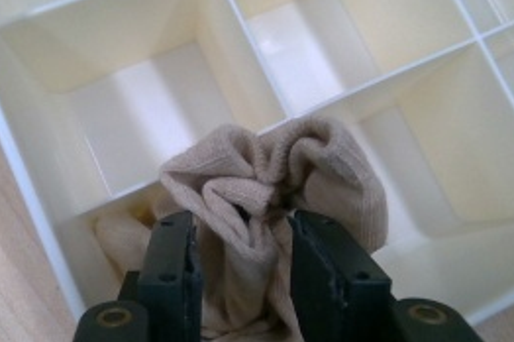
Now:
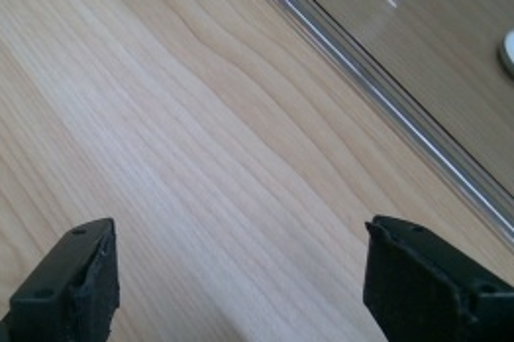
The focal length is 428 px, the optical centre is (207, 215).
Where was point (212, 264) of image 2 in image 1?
out of view
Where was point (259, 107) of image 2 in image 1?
out of view
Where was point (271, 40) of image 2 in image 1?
out of view
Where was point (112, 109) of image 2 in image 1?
out of view
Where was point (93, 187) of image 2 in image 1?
out of view
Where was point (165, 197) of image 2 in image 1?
out of view
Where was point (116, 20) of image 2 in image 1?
out of view
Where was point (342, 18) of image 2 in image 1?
out of view
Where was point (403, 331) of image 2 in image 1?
on the gripper
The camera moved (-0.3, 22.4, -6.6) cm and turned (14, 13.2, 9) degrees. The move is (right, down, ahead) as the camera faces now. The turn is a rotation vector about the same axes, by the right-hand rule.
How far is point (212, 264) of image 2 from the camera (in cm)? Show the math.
In image 1: out of view, so can't triangulate
Depth by eye ≈ 14.1 cm
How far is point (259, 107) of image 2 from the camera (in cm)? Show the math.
In image 1: out of view, so can't triangulate
Depth by eye ≈ 17.3 cm
